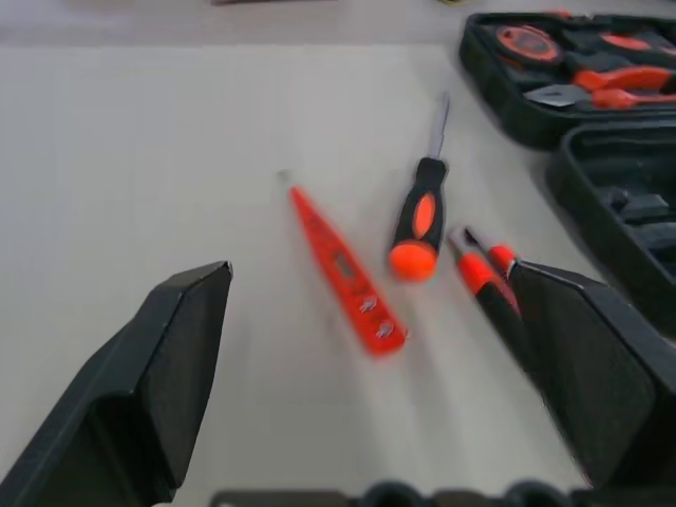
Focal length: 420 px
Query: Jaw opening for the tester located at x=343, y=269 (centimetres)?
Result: Roughly 1.7 cm.
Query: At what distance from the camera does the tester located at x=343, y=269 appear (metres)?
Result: 0.194 m.
